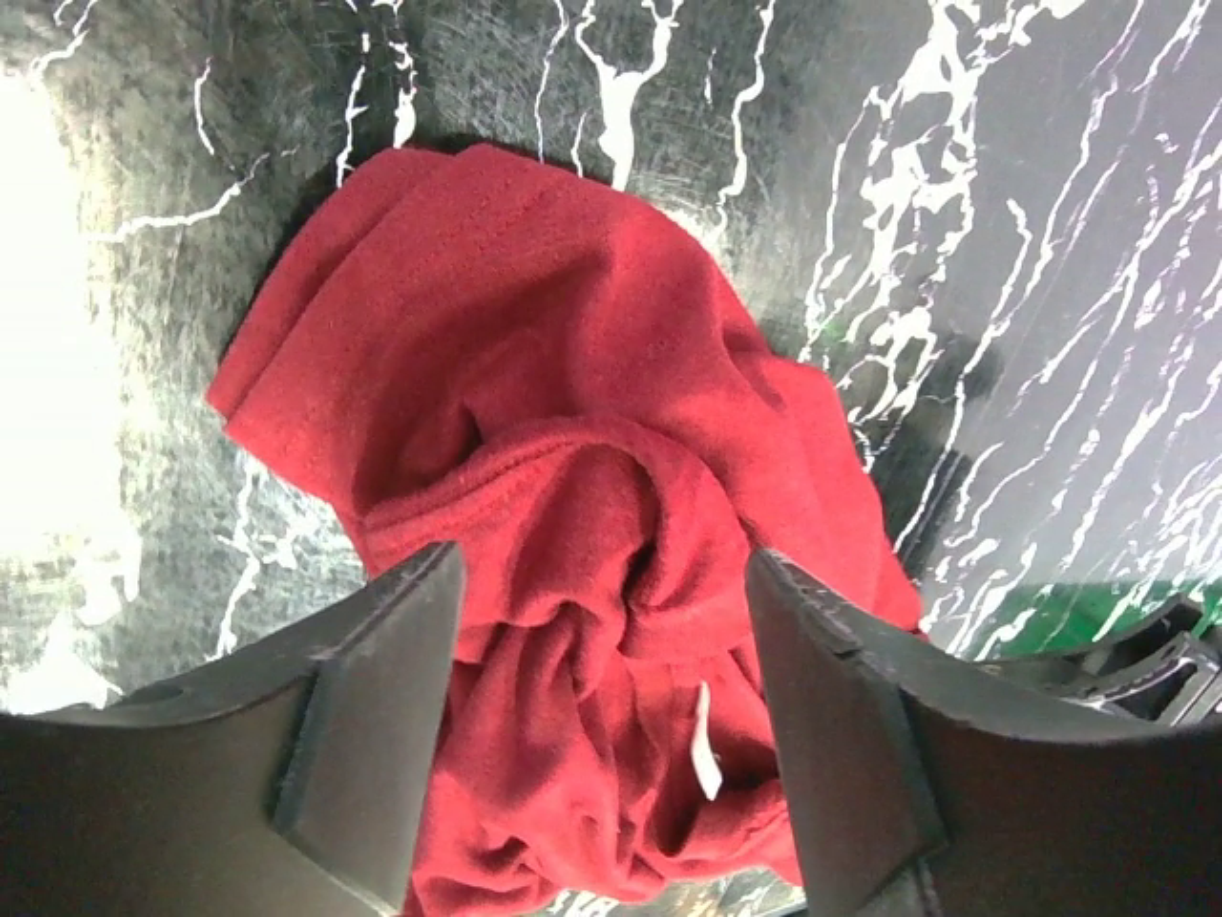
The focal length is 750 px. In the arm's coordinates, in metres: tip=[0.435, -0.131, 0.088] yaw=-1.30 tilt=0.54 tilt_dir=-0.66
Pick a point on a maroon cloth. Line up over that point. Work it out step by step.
Maroon cloth: pixel (493, 358)
Going straight down, the gripper lands at: (548, 486)
Gap right in the picture ≈ -0.002 m
Gap up in the picture ≈ 0.021 m
Picture right, in the arm's axes = (cos(yaw), sin(yaw)) = (cos(-1.30), sin(-1.30)) = (0.267, -0.964)
Picture up, in the arm's axes = (-sin(yaw), cos(yaw)) = (0.964, 0.267)
Move = gap right × picture right + gap up × picture up = -0.002 × (0.267, -0.964) + 0.021 × (0.964, 0.267) = (0.020, 0.008) m
Target = tip + move = (0.435, -0.131) + (0.020, 0.008) = (0.455, -0.123) m
Length of the move = √(0.020² + 0.008²) = 0.022 m
Lined up to begin with (within 0.02 m)? 0.022 ≥ 0.02, so no
